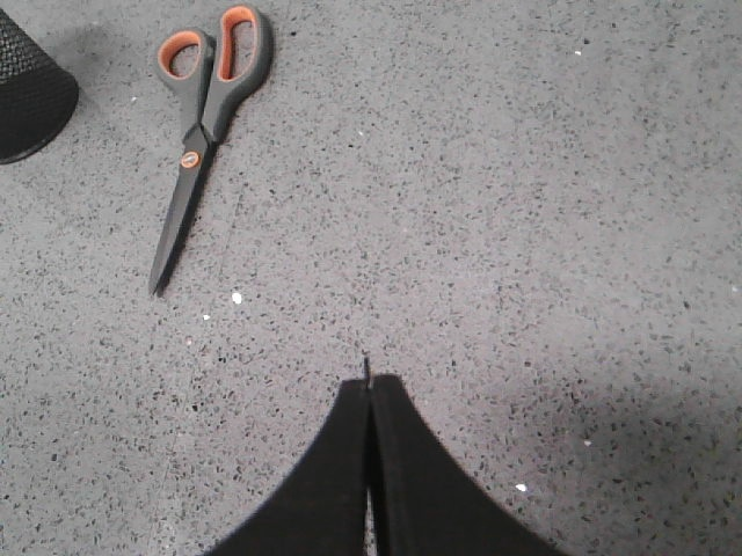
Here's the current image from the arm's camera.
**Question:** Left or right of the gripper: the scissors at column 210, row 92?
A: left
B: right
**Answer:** A

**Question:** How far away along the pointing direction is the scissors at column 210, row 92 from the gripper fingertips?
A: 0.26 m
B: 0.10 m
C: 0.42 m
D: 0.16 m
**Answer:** A

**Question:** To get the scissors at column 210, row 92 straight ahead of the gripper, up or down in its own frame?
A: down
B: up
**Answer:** B

